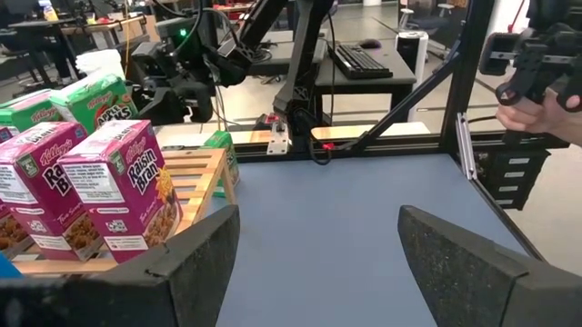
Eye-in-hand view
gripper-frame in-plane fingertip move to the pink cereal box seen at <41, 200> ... 8.8 inches to the left; 2.2 inches down
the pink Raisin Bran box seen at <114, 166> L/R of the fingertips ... left
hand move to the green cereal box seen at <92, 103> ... 10.0 inches to the left; 0.3 inches up; 10.2 inches forward
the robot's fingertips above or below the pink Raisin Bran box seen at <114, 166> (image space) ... below
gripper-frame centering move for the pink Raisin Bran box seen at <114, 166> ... 5.8 inches to the left; 0.8 inches down
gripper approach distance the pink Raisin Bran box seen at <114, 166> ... 4.5 inches
